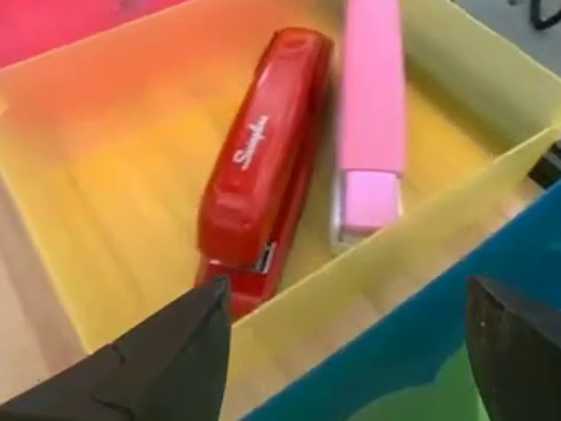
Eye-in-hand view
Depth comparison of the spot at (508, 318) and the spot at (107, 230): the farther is the spot at (107, 230).
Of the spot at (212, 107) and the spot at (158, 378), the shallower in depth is the spot at (158, 378).
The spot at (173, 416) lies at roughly 71 millimeters from the camera.
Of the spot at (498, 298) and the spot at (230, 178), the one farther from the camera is the spot at (230, 178).
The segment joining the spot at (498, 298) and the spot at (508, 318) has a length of 5 millimeters.
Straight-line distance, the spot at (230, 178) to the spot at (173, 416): 172 millimeters.
